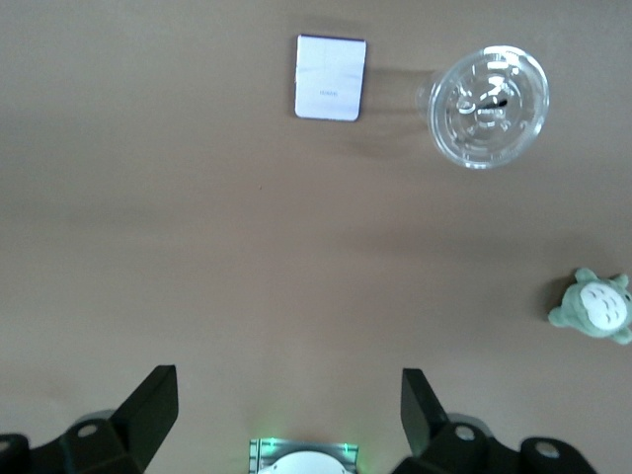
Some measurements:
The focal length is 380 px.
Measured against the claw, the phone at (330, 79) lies right.
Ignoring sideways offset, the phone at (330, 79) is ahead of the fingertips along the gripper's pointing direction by 29.3 cm.
